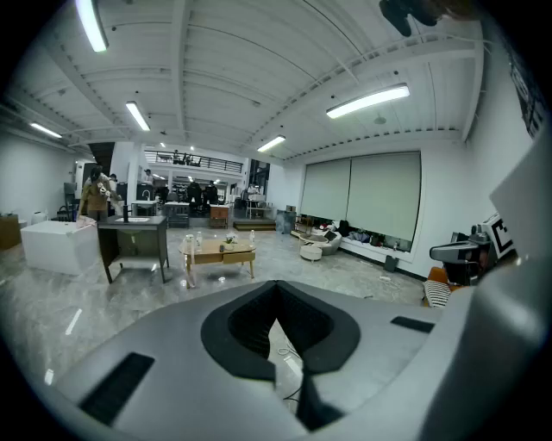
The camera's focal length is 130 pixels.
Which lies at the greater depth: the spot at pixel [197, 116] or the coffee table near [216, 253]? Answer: That's the spot at pixel [197, 116].
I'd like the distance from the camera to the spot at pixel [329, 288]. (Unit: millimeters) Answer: I'd estimate 1616 mm.
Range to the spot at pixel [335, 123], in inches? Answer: That's 88 in.
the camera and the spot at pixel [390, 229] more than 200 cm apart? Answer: yes
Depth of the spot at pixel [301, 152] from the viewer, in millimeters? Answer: Looks like 4224 mm.
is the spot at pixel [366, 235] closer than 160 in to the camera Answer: yes
